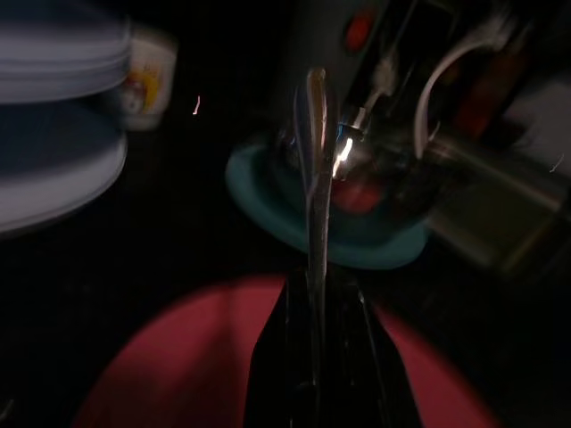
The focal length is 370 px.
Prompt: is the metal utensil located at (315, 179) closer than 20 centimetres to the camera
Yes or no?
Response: yes

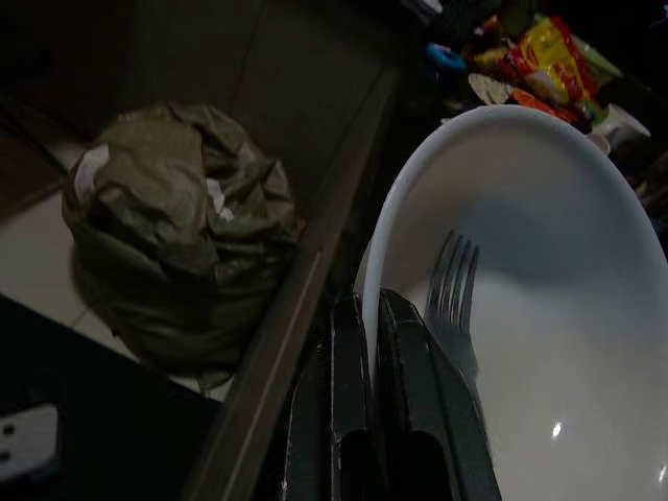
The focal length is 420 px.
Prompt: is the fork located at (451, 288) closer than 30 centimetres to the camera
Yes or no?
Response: yes

